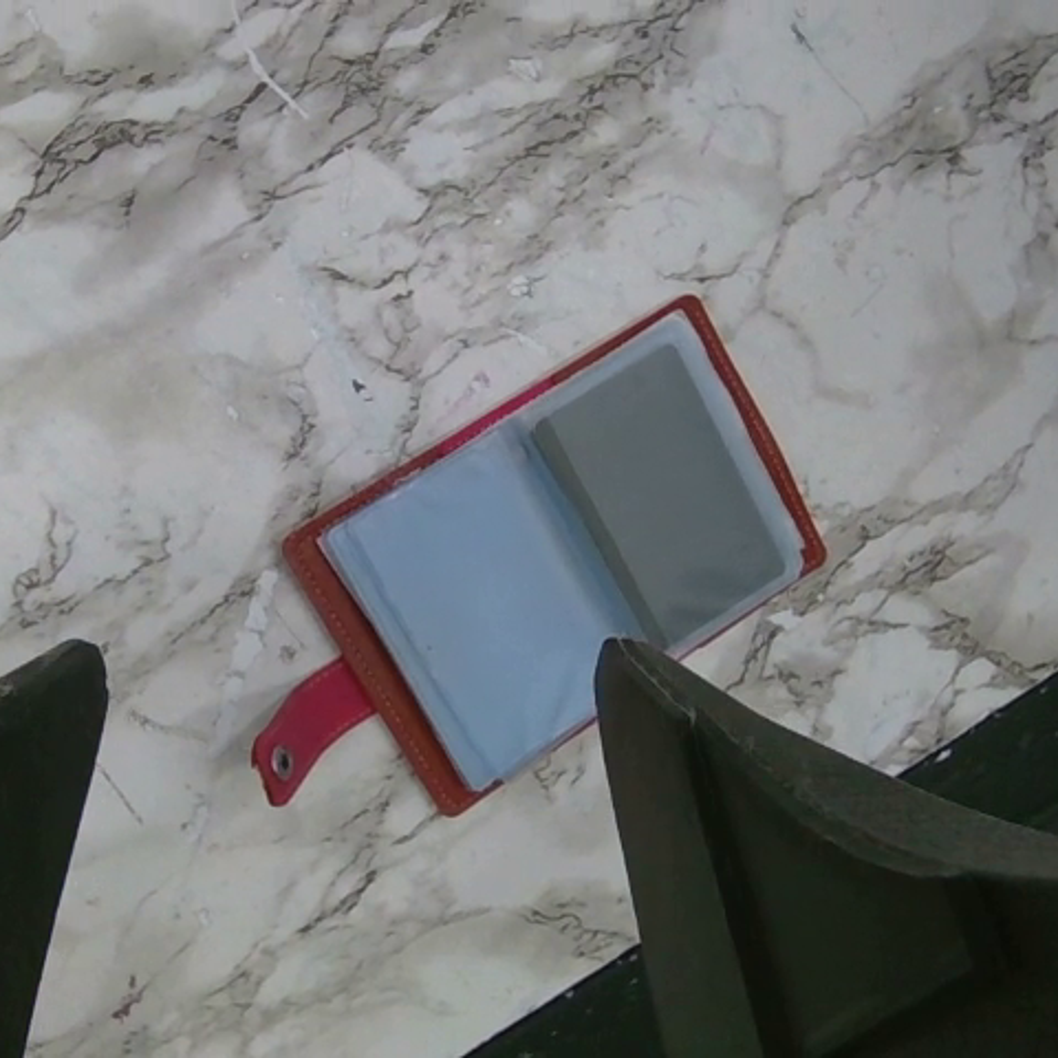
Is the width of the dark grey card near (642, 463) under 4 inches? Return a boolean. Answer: True
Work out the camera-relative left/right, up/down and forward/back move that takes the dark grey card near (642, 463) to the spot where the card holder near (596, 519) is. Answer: Left by 0.6 inches, down by 0.7 inches and back by 0.0 inches.
